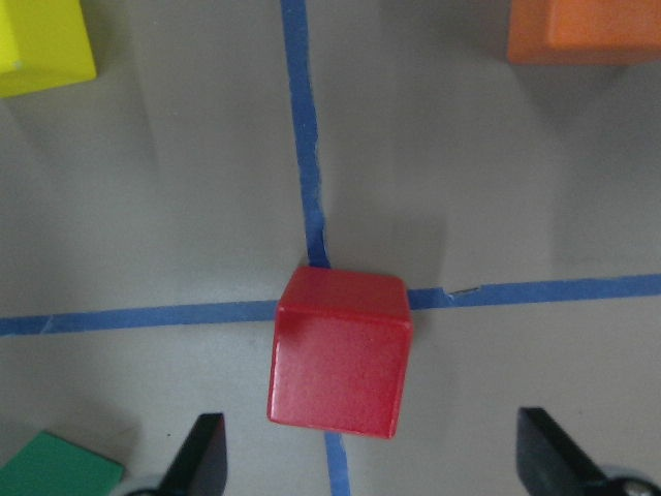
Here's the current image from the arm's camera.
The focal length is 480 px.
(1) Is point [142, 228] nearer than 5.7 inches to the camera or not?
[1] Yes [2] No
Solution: [2]
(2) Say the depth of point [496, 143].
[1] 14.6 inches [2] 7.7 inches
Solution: [2]
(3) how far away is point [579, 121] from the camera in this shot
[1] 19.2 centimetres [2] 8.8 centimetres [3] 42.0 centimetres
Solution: [1]
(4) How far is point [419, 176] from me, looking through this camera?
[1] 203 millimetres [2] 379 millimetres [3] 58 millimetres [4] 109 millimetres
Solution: [1]
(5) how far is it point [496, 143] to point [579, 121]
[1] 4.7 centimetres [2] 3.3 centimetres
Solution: [2]
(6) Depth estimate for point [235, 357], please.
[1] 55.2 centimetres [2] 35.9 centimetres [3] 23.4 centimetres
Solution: [3]
